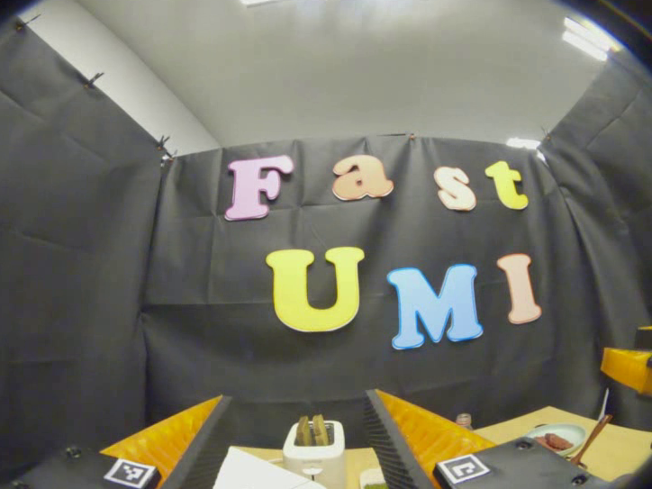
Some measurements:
Prompt: Does the spot at [195, 300] lie farther from the camera than the spot at [250, 147]?
(A) No
(B) Yes
Response: A

Prompt: I want to know how far the spot at [463, 93] is from the camera.
(A) 6.8 ft
(B) 10.1 ft
Response: A

Prompt: What's the camera's distance to the spot at [523, 203]?
(A) 3.6 ft
(B) 5.7 ft
(C) 14.6 ft
(D) 9.2 ft
Response: A

Prompt: The spot at [330, 56] — depth?
(A) 12.6 ft
(B) 6.1 ft
(C) 25.7 ft
(D) 52.4 ft
Response: B

Prompt: Along the viewing direction, how far away is the spot at [167, 151]?
(A) 8.1 ft
(B) 2.2 ft
(C) 15.6 ft
(D) 4.2 ft
Response: D

Prompt: Checking: how far is the spot at [457, 290] from my camera right now?
(A) 19.5 ft
(B) 10.6 ft
(C) 3.2 ft
(D) 5.8 ft
Response: C

